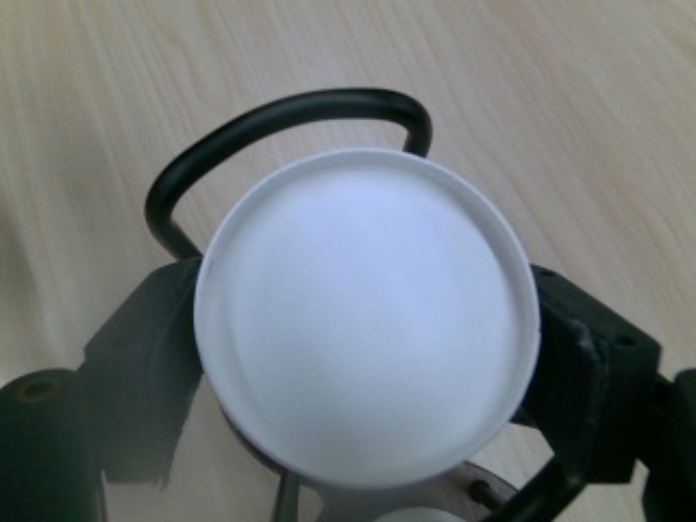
How far away does pixel (425,286) sit from the point where this was shot?
[1] 0.077 m [2] 0.020 m [3] 0.039 m [4] 0.010 m
1
what depth is pixel (486,375) at
[1] 0.132 m [2] 0.075 m
2
At what distance from the camera does pixel (281,116) appear?
[1] 0.097 m [2] 0.069 m [3] 0.050 m [4] 0.035 m
1
